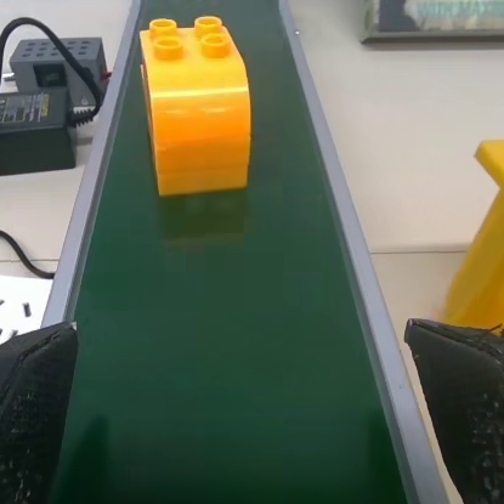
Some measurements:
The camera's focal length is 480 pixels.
The block measures 33 mm across.
Judging from the image, the block is about 63 mm long.
Judging by eye, the block is 158 mm from the camera.
